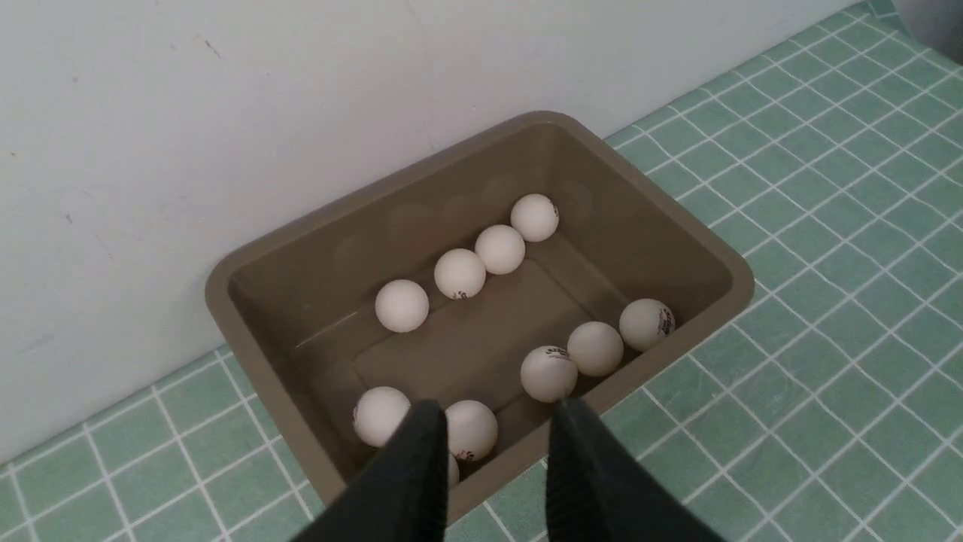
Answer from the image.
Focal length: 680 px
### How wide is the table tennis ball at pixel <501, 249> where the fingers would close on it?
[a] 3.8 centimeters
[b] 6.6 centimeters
a

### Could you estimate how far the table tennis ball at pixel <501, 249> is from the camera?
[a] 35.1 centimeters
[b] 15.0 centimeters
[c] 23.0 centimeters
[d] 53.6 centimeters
d

